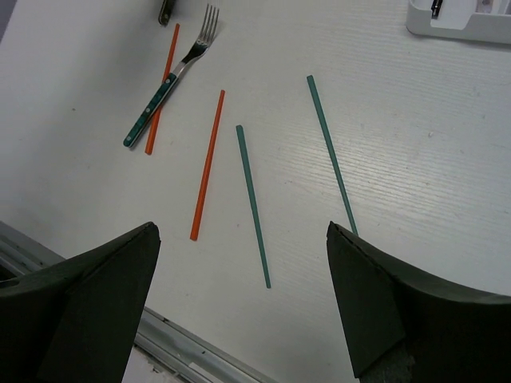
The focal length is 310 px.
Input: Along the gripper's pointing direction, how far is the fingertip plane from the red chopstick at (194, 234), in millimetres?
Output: 117
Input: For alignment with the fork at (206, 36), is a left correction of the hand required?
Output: Yes
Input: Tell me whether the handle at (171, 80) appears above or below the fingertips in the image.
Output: Above
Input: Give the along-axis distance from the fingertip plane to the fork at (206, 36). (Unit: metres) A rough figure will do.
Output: 0.34
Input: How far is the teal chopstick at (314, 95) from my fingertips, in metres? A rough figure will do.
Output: 0.25
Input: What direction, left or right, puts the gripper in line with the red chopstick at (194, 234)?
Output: left
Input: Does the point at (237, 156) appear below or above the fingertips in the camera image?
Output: Above
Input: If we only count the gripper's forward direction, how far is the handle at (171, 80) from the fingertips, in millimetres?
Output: 293
